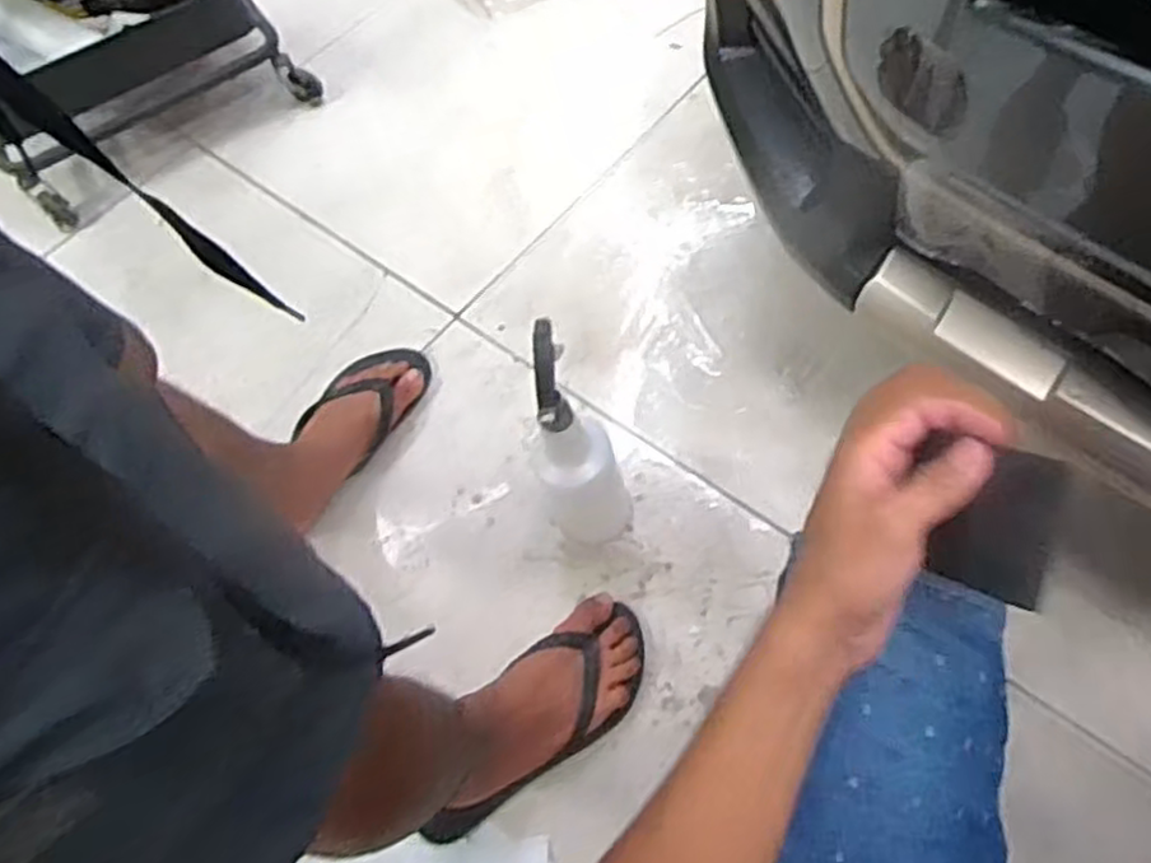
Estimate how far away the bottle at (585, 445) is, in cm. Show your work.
Endpoints: (535, 321), (609, 543)
Real span ≈ 24.8 cm
Span in the image = √((609 − 535)² + (543 − 321)²) = 234 px
Focal length ≈ 880 px
Depth = focal length × real span / span in the image = 880 × 24.8 / 234 = 93.3 cm
